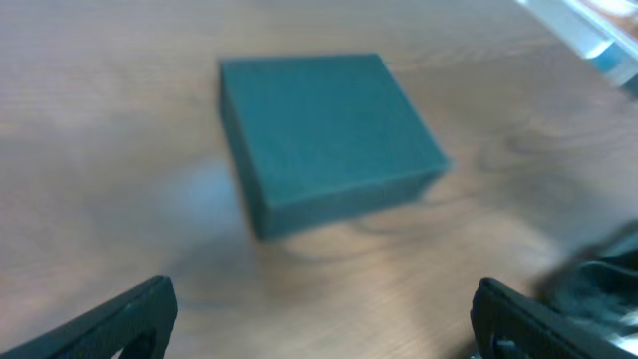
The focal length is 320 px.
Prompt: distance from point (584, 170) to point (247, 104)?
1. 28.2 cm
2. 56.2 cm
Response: 2

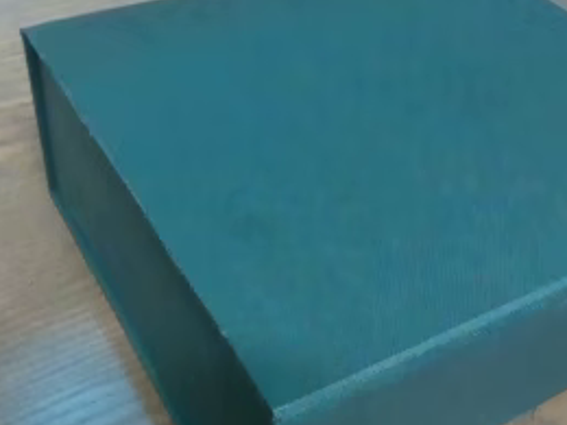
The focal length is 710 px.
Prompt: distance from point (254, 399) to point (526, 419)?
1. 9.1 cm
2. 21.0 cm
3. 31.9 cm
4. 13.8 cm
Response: 4

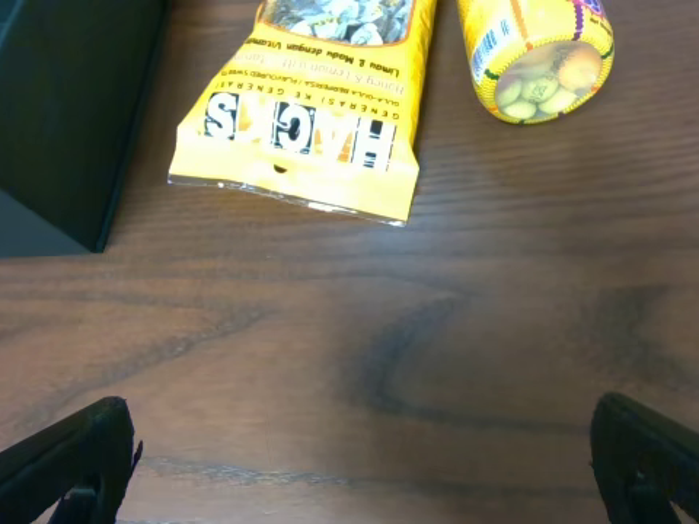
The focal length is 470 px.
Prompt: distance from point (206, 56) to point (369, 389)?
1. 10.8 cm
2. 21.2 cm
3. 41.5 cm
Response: 2

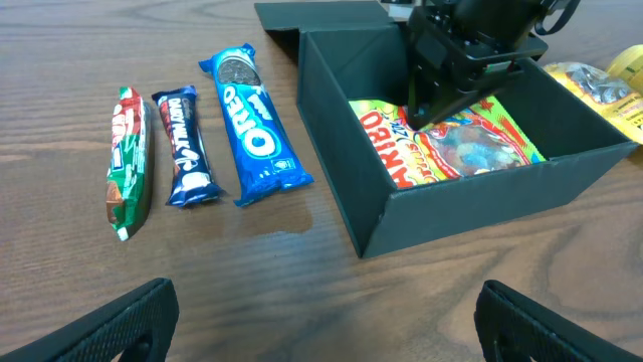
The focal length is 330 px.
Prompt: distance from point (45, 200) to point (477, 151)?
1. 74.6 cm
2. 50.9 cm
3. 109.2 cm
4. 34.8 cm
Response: 4

